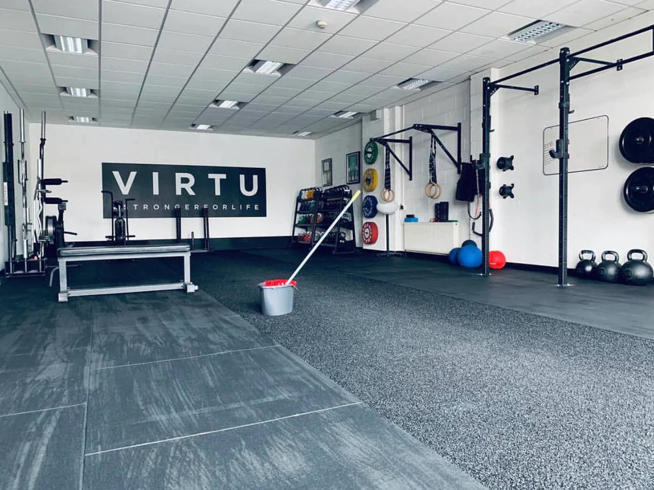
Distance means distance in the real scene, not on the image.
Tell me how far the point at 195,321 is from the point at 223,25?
11.2 feet

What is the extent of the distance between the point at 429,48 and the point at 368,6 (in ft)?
4.94

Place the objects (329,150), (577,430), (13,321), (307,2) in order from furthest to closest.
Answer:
(329,150) → (307,2) → (13,321) → (577,430)

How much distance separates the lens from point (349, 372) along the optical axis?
249 cm

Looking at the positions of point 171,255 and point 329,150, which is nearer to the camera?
point 171,255

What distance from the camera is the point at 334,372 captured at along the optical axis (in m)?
2.50

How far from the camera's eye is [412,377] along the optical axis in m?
2.41

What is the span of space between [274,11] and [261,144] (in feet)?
24.4

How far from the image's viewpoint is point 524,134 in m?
6.81

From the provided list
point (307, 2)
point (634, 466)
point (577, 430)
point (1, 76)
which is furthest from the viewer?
point (1, 76)

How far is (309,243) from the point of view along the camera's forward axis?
455 inches

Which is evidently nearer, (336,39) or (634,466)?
(634,466)

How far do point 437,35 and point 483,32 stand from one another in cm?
51

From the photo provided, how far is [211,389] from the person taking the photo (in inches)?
90.3

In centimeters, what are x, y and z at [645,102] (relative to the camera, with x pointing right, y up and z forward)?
(341, 153, 529)

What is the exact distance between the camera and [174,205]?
1161cm

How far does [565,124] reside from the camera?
5.24 metres

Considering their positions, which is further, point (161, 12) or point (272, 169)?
point (272, 169)

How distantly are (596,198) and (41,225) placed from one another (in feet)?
23.8

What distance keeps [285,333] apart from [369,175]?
726 cm

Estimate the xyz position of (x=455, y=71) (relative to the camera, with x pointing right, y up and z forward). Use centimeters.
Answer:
(189, 255, 723)

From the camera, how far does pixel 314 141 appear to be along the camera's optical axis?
13.0 meters

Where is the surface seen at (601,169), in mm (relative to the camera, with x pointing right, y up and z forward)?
(3213, 886, 5782)
